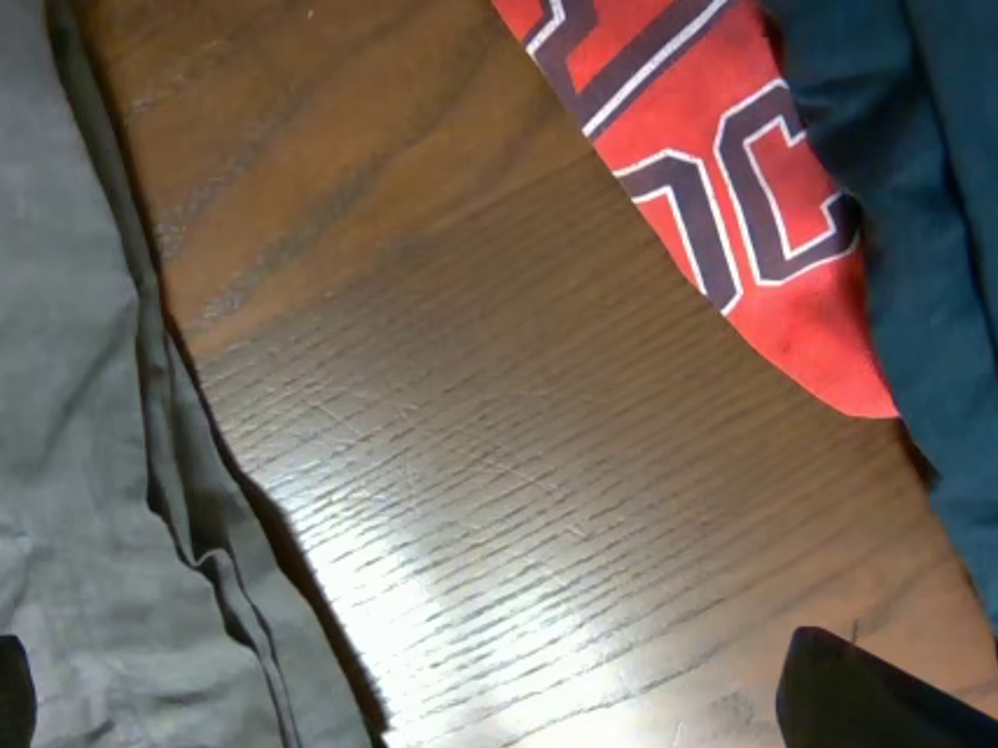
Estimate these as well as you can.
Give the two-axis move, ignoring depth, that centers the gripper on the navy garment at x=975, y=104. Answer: 119 millimeters right and 66 millimeters up to line up with the navy garment.
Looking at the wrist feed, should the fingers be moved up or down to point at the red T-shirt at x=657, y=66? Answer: Move up in the image.
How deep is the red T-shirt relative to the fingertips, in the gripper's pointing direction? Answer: Roughly 125 millimeters ahead of the tips.
